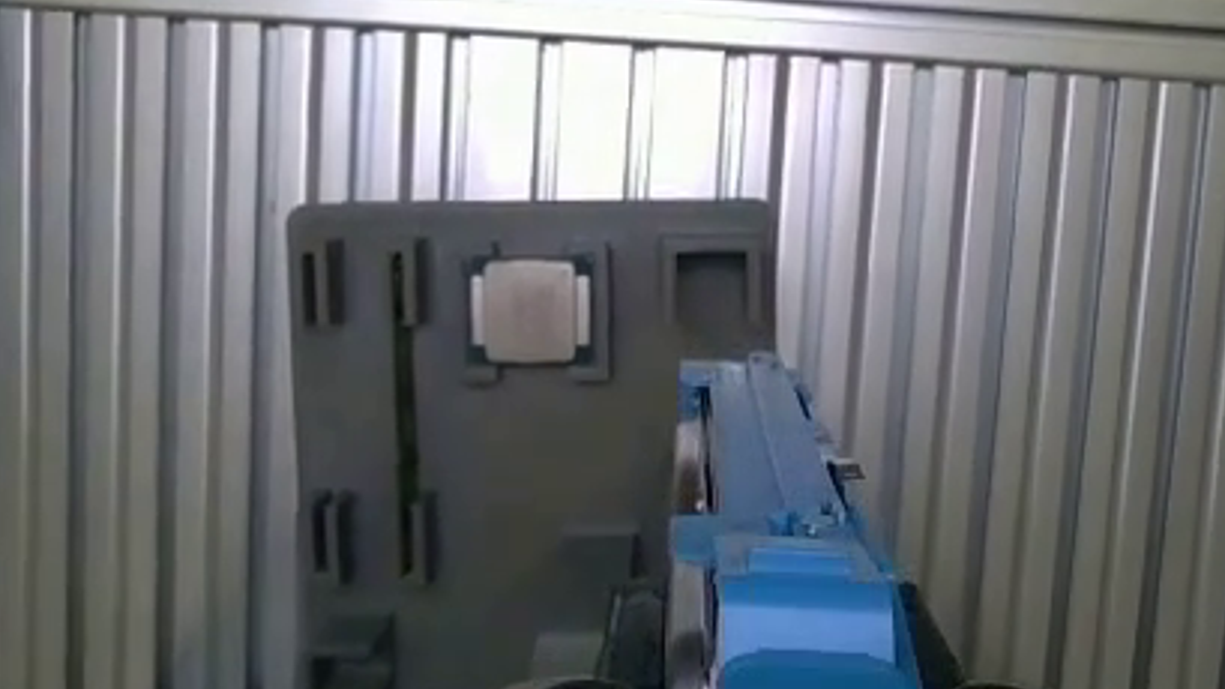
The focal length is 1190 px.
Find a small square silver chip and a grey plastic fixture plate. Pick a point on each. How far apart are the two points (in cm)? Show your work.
Small square silver chip: at (537, 310), depth ~ 49.1 cm
Grey plastic fixture plate: at (531, 480), depth ~ 51.3 cm
Offset across the image ~ 7.4 cm
Depth offset = 51.3 - 49.1 = 2.2 cm
Distance = sqrt(offset across the image**2 + depth offset**2) = sqrt(7.4**2 + 2.2**2) = 7.7 cm
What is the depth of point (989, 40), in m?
0.500
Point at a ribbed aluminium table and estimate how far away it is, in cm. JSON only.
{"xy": [1214, 393], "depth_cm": 51.8}
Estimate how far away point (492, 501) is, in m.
0.514
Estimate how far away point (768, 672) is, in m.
0.122
